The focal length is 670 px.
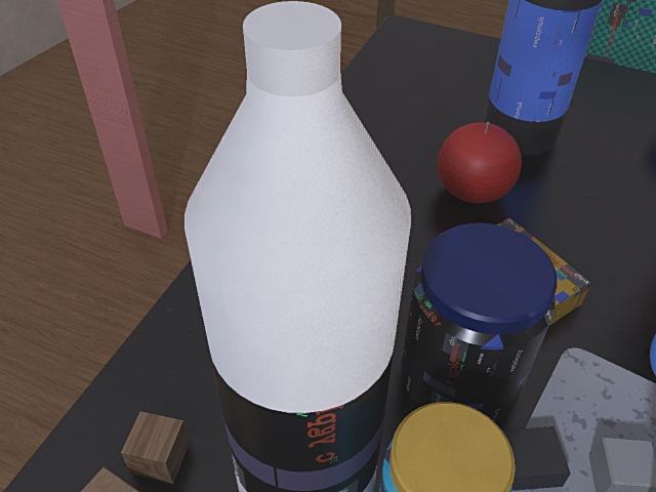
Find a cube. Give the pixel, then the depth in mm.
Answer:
(156, 447), 410 mm

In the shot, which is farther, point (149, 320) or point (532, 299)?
point (149, 320)

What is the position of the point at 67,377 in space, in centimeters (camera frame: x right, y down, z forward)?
(-58.8, 29.7, 150.6)

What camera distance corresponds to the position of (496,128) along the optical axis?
0.577 m

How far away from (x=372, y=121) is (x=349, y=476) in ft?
1.396

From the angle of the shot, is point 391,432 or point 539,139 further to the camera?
point 539,139

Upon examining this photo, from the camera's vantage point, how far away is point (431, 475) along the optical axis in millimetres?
298

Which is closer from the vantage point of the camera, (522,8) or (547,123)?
(522,8)

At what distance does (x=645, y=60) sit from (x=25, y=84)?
1.949 m

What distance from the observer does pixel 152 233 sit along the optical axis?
5.917 ft

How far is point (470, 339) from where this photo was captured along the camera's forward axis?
0.383 meters

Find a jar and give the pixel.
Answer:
[477, 318]

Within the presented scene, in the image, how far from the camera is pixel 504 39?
601 millimetres

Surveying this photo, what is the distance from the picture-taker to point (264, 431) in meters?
0.305

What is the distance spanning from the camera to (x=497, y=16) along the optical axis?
2671 millimetres

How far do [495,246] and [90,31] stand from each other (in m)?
1.227

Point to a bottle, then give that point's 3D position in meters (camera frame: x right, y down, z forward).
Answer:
(299,264), at (-0.010, 0.006, 0.227)

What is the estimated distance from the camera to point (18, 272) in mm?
1721

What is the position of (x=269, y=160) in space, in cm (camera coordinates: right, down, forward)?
(-1.9, -2.8, 21.7)

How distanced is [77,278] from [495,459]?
157.8 centimetres
